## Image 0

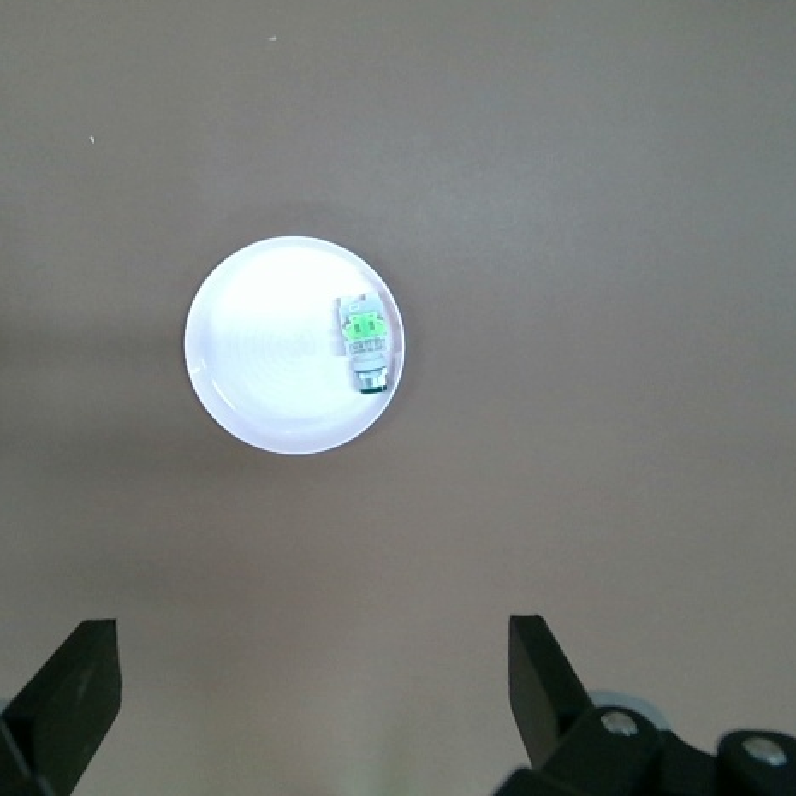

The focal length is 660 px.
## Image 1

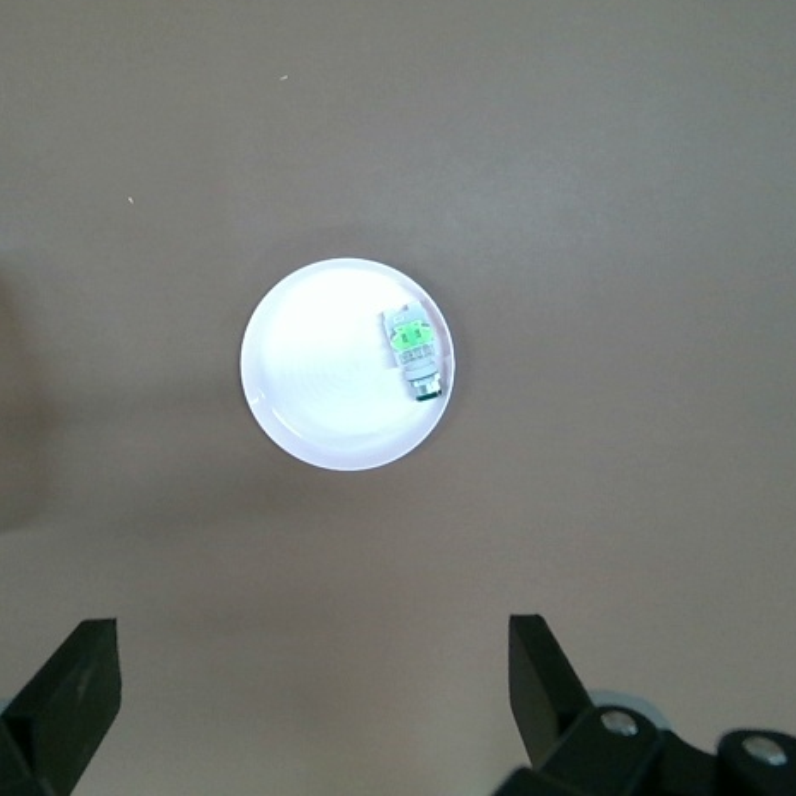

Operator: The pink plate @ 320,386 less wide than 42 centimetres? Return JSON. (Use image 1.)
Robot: {"answer": true}
